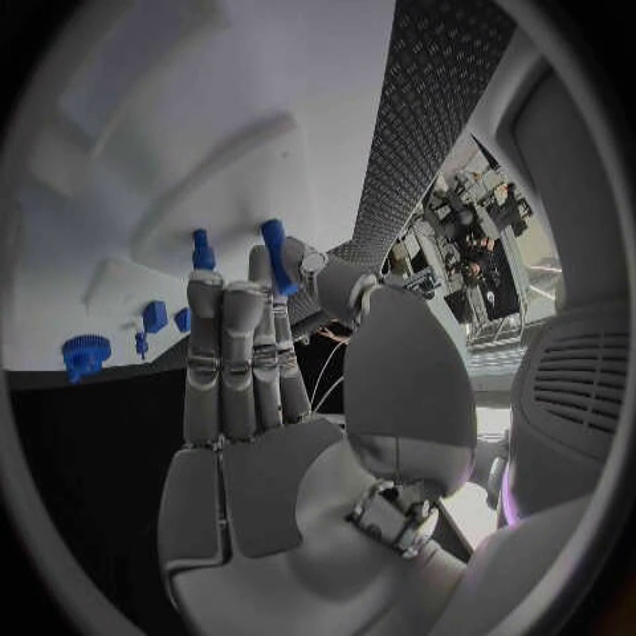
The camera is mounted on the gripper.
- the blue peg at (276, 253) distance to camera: 11.2 cm
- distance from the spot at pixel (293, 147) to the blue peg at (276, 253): 5.4 cm
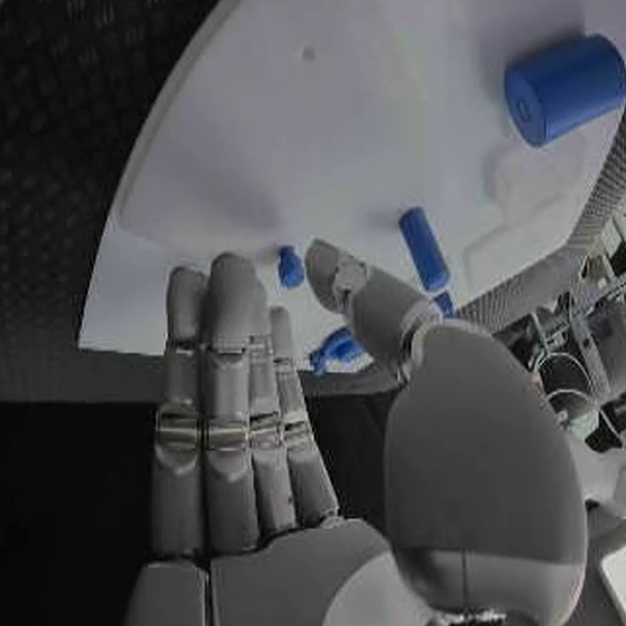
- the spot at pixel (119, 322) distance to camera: 14.6 cm
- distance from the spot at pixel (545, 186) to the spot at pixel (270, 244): 21.6 cm
